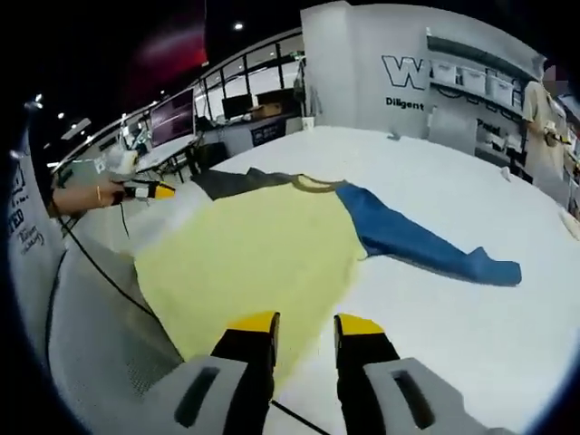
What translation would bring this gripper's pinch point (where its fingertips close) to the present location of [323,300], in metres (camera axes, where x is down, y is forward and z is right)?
(0.034, 0.090, 0.017)

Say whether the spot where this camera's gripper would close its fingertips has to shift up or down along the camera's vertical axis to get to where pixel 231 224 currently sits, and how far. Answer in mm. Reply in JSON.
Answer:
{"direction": "up", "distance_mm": 60}

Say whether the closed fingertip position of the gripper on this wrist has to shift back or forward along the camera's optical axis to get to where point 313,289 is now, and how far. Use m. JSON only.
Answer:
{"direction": "forward", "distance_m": 0.103}

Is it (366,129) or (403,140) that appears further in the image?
(366,129)

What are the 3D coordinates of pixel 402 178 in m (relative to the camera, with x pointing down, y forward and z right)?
(-0.127, 0.449, 0.272)

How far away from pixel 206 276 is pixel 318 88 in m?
2.830

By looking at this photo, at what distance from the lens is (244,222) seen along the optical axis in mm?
356

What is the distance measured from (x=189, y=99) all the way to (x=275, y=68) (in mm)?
3605

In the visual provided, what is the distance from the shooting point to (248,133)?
6.820 ft

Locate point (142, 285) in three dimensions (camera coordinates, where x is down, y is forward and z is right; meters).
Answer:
(0.107, 0.246, -0.286)

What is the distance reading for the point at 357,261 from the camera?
260mm

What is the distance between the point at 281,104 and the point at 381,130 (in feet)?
4.742

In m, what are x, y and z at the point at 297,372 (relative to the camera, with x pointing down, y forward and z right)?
(0.147, 0.151, -0.003)

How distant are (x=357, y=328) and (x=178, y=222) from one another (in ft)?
1.477

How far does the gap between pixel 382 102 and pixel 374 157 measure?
2.269 m

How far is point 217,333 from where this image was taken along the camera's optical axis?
188 mm

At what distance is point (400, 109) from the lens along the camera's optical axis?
1984mm

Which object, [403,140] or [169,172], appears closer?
[403,140]

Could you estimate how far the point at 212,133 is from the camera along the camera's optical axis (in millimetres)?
2437

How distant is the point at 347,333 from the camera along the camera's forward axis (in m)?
0.086

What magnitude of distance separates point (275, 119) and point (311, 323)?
8.371 ft

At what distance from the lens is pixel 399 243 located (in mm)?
261

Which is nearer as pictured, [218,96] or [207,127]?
[207,127]

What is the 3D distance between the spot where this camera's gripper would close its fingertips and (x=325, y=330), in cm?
8.6

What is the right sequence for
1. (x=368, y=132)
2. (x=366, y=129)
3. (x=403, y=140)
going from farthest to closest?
(x=366, y=129)
(x=368, y=132)
(x=403, y=140)

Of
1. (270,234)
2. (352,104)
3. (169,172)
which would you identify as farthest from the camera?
(169,172)

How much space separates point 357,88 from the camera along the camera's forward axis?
2.026 m
